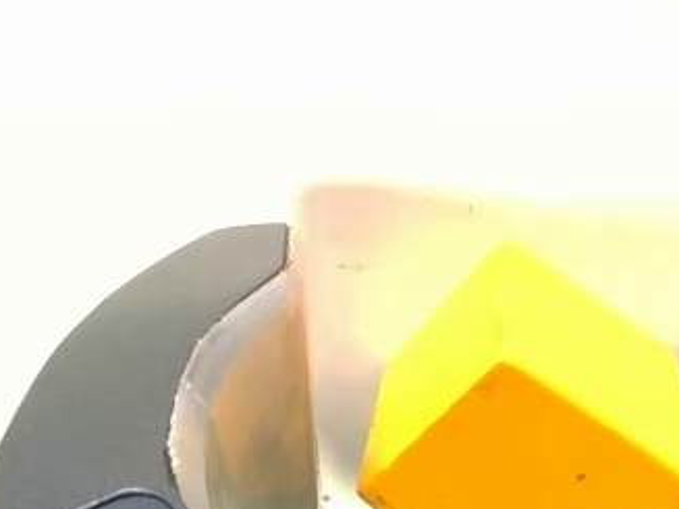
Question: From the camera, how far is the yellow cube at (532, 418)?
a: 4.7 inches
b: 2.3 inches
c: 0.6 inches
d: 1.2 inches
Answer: a

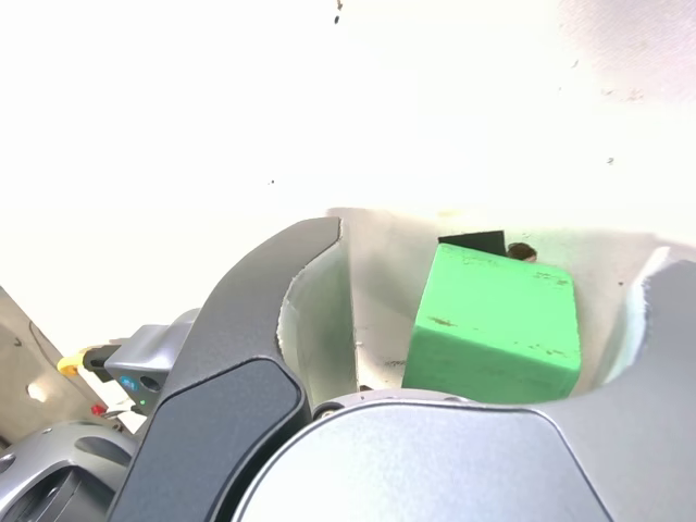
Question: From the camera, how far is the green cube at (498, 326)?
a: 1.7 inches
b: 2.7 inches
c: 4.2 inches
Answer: c

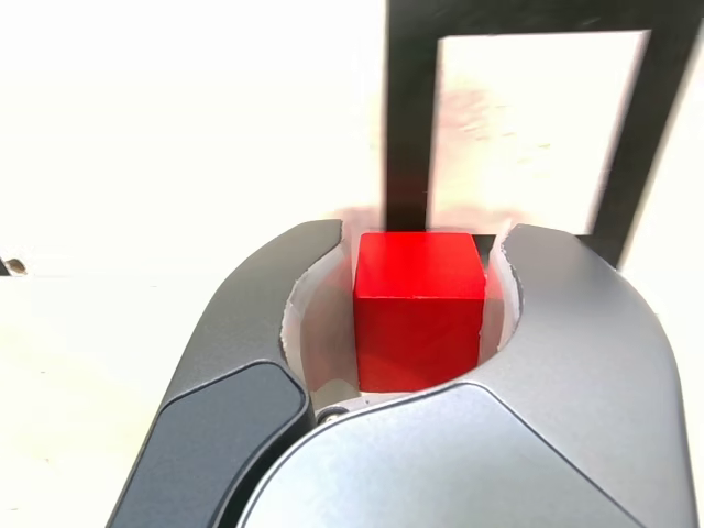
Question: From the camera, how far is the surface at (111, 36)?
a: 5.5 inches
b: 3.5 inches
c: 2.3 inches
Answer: a

